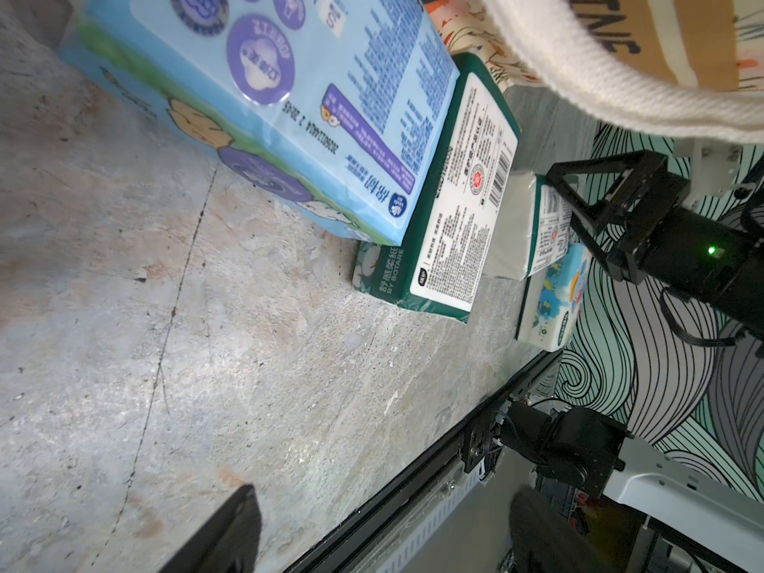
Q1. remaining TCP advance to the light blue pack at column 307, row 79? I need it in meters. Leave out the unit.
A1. 0.081

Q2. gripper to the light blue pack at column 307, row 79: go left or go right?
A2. left

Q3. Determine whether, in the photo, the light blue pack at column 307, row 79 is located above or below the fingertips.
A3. above

